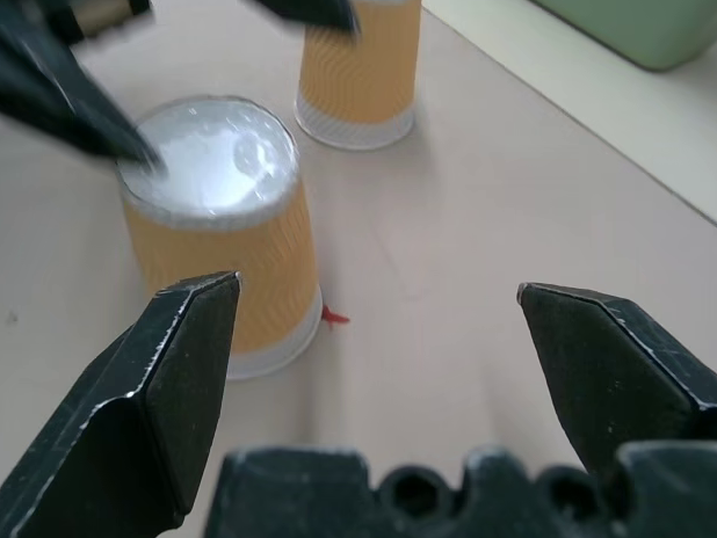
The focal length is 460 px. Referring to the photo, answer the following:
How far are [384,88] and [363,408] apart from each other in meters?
0.164

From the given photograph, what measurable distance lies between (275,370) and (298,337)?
16 millimetres

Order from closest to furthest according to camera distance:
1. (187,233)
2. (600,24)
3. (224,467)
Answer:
(224,467) → (187,233) → (600,24)

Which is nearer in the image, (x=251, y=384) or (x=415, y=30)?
(x=251, y=384)

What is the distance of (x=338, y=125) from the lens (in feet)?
0.829

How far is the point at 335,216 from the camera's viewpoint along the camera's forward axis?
235mm

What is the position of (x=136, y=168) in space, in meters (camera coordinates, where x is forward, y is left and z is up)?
(0.131, 0.064, 0.029)

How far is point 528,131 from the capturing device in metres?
0.298

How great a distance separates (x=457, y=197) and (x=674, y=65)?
10.46 inches

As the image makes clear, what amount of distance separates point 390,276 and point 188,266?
0.102 metres

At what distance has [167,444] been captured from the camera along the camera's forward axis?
0.206 feet

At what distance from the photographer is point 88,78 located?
10.7 cm

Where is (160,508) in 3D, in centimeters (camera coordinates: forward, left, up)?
(6.5, 2.8, -3.4)

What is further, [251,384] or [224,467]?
[251,384]

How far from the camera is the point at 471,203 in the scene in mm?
251

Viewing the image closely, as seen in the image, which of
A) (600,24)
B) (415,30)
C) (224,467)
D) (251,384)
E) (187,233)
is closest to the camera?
(224,467)

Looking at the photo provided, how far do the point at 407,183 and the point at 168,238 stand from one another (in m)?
0.153

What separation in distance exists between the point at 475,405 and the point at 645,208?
17.0 cm

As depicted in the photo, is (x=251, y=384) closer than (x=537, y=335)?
No

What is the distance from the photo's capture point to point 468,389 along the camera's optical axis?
0.185m

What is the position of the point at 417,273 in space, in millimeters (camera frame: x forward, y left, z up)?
(219, -28, -2)

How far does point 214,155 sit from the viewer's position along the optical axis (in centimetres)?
14.1

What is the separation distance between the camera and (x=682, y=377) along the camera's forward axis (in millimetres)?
62
